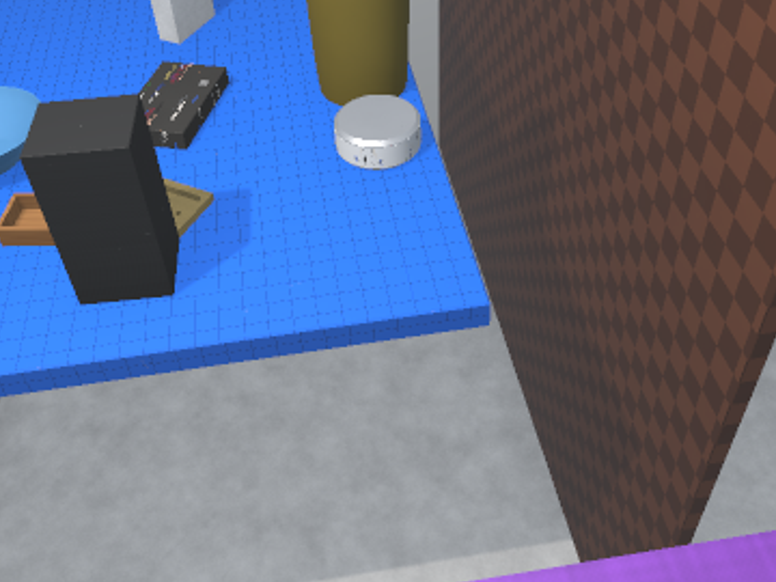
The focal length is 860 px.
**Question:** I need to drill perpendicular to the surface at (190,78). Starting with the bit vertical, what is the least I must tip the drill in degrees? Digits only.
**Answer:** 0

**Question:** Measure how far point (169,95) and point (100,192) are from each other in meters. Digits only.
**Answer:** 0.29

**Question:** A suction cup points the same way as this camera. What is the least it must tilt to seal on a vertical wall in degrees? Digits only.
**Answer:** 47

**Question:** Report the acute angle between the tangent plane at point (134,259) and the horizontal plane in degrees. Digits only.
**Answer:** 90

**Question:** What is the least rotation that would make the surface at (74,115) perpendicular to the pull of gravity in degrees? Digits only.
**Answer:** 0

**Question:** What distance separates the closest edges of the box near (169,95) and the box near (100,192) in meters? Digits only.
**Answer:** 0.13

